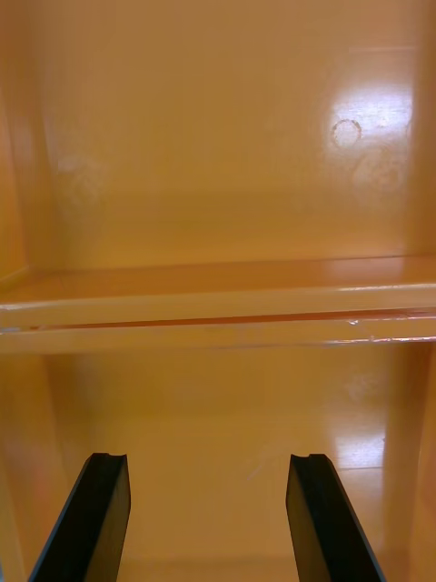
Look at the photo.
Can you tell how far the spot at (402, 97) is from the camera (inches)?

9.2 in

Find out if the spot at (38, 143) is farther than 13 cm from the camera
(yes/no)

yes

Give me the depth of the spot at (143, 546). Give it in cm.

31.9 cm

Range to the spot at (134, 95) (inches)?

9.1 in

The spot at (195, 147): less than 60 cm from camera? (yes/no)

yes

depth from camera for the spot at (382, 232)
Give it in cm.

25.5 cm

